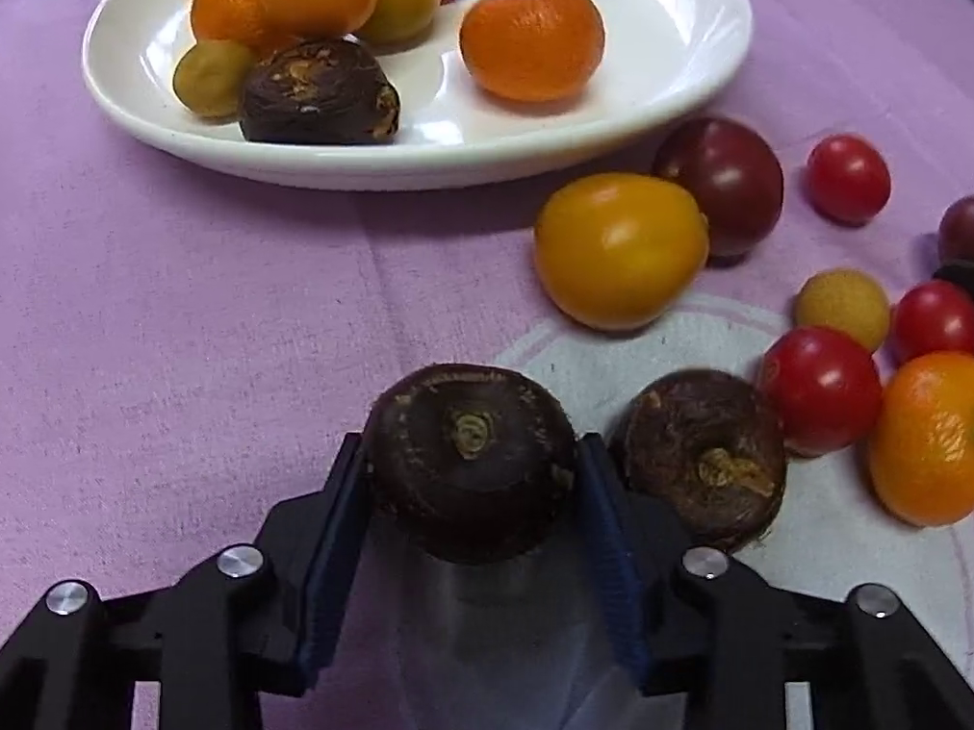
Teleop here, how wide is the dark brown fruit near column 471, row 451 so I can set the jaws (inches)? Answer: 1.5
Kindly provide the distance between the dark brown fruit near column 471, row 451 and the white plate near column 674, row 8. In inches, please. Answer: 8.1
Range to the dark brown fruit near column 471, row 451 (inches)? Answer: 4.2
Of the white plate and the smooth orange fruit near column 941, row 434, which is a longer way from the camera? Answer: white plate
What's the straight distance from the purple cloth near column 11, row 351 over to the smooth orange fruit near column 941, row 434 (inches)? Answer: 9.6
